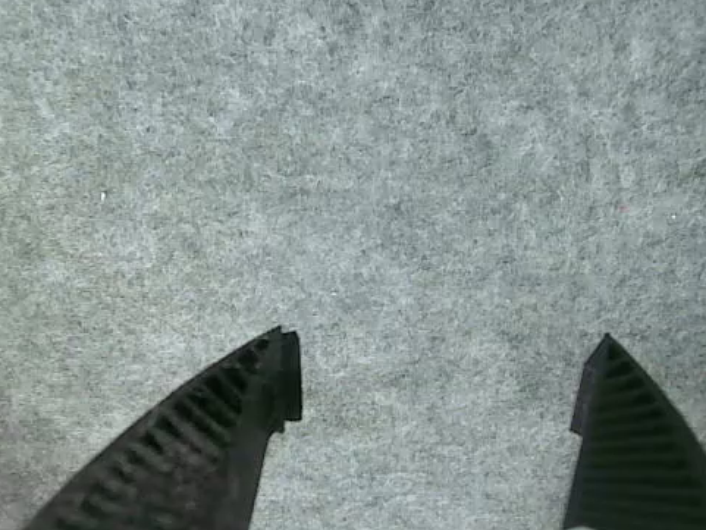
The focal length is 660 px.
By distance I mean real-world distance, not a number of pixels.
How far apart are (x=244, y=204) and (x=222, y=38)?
49mm

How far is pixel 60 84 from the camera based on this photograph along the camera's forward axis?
192mm

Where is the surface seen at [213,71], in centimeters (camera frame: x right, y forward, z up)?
(-4.0, 18.9, 5.5)

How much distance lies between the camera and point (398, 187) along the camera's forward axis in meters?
0.203

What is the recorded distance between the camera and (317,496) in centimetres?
25.9

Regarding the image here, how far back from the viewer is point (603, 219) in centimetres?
20.6

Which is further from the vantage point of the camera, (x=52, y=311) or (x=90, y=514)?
(x=52, y=311)

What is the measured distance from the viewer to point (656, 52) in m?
0.184

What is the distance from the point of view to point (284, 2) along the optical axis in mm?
180

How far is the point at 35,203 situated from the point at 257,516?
145 mm

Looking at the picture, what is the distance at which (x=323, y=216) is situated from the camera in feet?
0.680

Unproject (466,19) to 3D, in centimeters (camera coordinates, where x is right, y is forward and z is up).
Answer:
(3.1, 18.1, 6.7)

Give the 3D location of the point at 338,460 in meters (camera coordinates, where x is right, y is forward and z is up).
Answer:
(-0.006, 0.250, -0.073)

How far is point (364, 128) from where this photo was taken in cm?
19.5

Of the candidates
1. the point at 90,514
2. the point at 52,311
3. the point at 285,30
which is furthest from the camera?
the point at 52,311

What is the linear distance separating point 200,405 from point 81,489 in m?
0.024

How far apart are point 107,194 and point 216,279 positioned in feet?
0.141

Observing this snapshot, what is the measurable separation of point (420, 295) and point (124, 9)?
0.123m

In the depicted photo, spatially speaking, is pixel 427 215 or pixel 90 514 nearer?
pixel 90 514

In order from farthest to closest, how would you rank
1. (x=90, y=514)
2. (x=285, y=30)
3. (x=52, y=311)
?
(x=52, y=311) > (x=285, y=30) > (x=90, y=514)

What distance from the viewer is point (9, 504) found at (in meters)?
0.265

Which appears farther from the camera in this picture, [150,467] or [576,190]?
[576,190]

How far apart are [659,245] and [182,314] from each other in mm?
155
